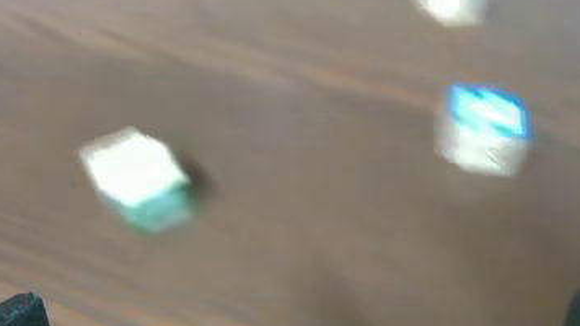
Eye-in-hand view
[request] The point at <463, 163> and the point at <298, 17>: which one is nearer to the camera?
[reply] The point at <463, 163>
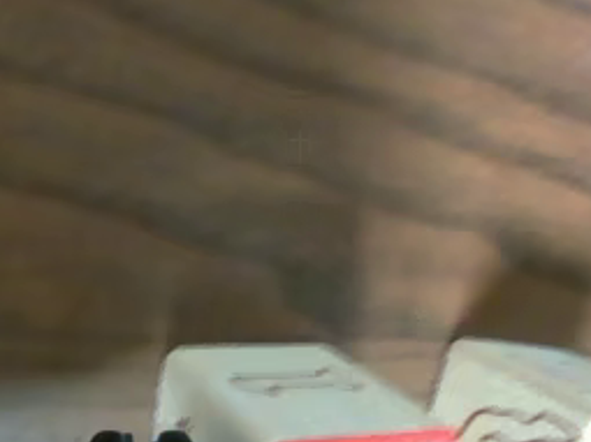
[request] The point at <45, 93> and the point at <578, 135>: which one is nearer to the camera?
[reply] The point at <45, 93>
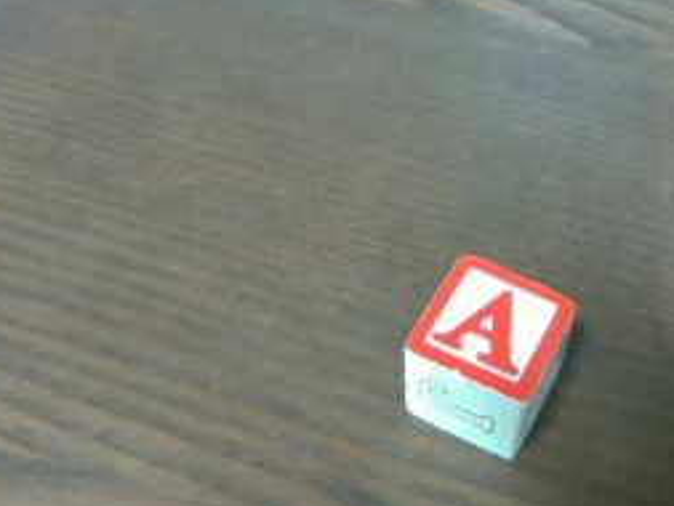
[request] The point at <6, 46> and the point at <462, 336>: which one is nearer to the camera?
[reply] The point at <462, 336>
